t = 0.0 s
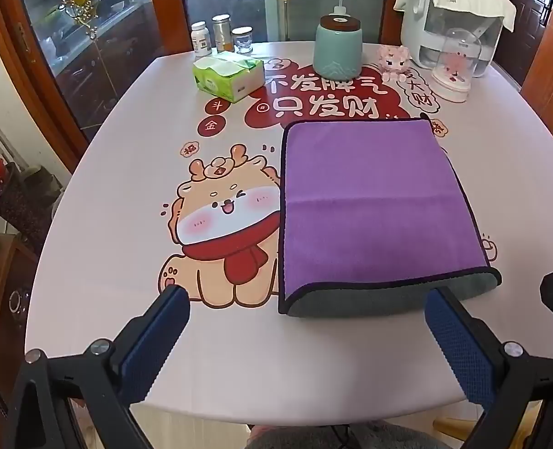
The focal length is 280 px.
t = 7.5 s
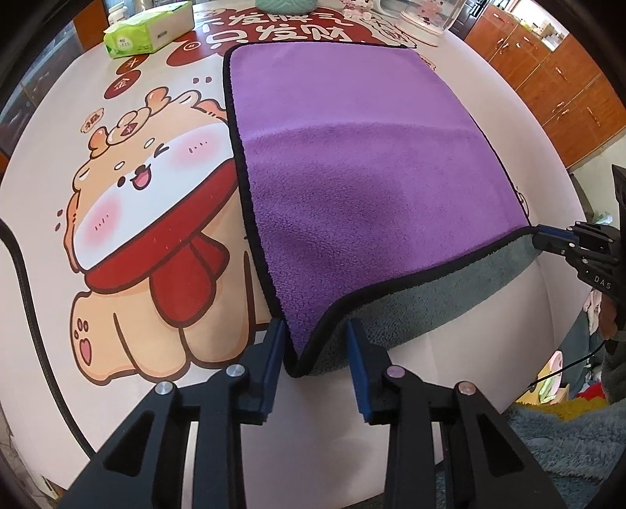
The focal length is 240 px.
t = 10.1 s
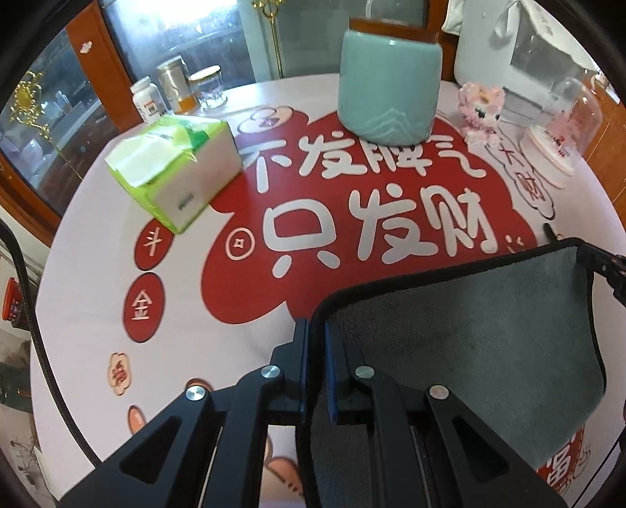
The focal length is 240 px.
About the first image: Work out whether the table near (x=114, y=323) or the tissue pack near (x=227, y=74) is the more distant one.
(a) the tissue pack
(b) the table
(a)
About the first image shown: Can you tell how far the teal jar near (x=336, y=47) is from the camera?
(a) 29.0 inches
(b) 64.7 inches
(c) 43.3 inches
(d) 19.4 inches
(d)
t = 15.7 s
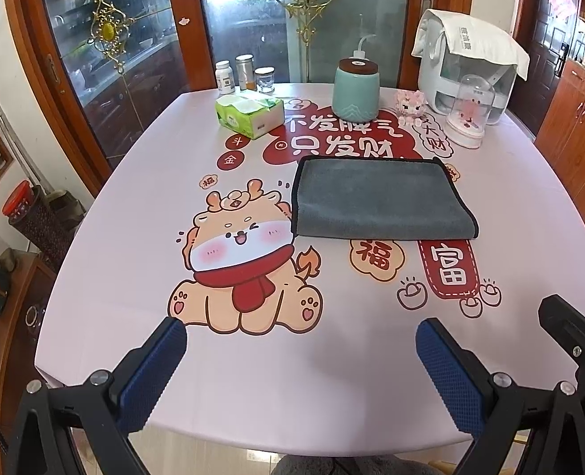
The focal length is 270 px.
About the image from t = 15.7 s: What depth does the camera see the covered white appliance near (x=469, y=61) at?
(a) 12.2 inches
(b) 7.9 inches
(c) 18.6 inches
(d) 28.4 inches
(c)
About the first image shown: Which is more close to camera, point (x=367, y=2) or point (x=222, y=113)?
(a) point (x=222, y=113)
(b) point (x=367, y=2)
(a)
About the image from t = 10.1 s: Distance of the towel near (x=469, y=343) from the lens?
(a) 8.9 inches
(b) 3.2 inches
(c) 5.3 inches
(c)
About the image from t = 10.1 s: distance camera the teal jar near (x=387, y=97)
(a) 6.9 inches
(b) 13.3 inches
(a)
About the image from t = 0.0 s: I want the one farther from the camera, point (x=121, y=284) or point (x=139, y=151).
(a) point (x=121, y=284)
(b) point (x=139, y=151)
(b)
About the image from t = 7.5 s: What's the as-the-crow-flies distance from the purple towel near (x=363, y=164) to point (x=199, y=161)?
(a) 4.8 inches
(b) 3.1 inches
(a)
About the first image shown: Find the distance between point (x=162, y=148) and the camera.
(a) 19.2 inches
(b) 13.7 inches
(a)
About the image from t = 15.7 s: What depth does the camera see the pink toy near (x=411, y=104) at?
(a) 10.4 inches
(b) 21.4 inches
(b)
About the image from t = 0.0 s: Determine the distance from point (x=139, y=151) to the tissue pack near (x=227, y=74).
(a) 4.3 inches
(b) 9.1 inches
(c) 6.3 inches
(b)
